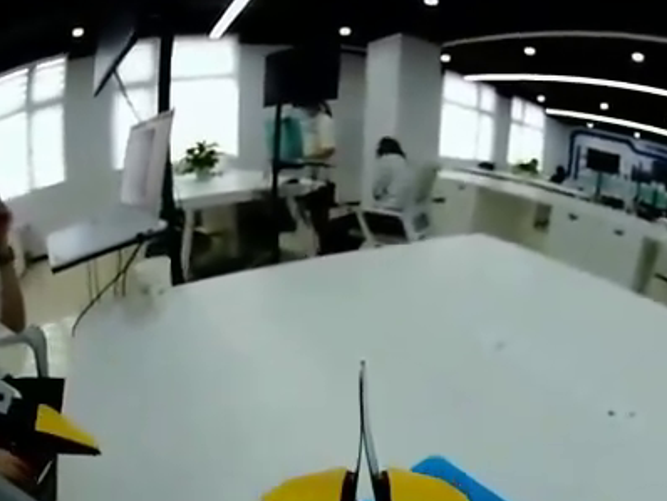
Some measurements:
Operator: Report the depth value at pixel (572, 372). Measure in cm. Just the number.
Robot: 39.4
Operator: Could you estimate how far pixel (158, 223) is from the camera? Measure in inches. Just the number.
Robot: 26.5
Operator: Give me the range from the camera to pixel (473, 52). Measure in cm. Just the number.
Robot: 422.2
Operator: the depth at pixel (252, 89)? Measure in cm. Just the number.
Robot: 410.1
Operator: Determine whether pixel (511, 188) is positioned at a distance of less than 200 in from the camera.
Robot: Yes
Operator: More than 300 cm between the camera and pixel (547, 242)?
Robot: No
